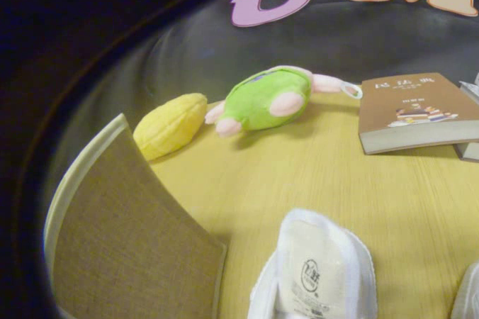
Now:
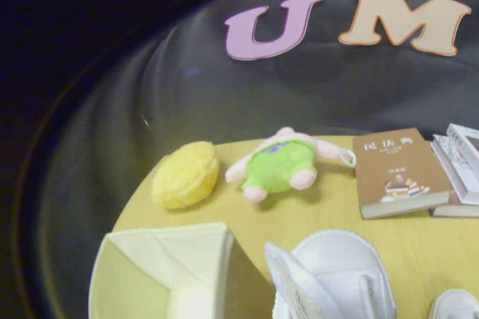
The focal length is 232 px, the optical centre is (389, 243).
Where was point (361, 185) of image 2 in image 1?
[365, 114]
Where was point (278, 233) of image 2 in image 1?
[251, 172]
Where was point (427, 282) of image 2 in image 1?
[455, 243]
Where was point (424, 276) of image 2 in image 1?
[451, 235]
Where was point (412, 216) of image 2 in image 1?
[434, 155]
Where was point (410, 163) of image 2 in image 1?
[431, 96]
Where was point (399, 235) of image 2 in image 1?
[415, 176]
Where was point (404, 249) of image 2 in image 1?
[420, 194]
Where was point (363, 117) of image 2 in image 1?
[379, 70]
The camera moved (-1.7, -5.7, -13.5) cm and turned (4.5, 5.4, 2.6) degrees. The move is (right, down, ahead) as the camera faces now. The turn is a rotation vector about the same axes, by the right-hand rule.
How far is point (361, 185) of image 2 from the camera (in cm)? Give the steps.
Same point in image 1: (365, 114)
Lens distortion: too large to triangulate
Estimated depth ≈ 42.1 cm
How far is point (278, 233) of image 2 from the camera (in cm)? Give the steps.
Same point in image 1: (251, 172)
Lens distortion: too large to triangulate
Estimated depth ≈ 37.1 cm
